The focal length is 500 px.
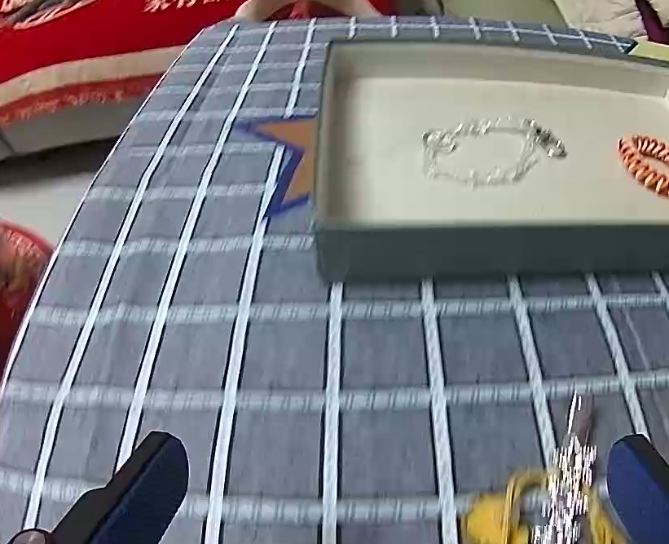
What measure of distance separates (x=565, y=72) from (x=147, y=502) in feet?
1.284

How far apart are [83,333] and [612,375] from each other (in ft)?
0.759

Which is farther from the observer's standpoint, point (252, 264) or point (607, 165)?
point (607, 165)

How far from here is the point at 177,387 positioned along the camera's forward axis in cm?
18.9

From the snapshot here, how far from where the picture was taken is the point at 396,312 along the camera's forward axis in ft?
0.684

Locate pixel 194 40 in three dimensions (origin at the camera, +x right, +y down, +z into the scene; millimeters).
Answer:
(-142, -226, 445)

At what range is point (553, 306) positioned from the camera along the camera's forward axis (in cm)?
20.5

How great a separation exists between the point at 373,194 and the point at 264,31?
0.945ft

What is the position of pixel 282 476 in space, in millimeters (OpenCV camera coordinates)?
(-19, 70, 163)

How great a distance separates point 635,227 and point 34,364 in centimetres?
27.6

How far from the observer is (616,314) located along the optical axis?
0.199 meters

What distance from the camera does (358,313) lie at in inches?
8.26

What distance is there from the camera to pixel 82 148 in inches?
51.92

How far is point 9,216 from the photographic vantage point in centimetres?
116.6

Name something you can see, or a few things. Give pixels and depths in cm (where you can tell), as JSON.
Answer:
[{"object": "round table", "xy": [308, 386], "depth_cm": 18.7}, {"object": "silver chain bracelet", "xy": [490, 151]}, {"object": "cream-lined tray", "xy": [561, 245], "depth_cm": 20.0}, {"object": "orange coil bracelet", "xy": [657, 166]}]

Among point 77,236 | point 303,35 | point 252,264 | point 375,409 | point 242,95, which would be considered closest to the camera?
point 375,409

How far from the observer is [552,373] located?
182 mm

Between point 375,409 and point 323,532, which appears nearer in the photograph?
point 323,532
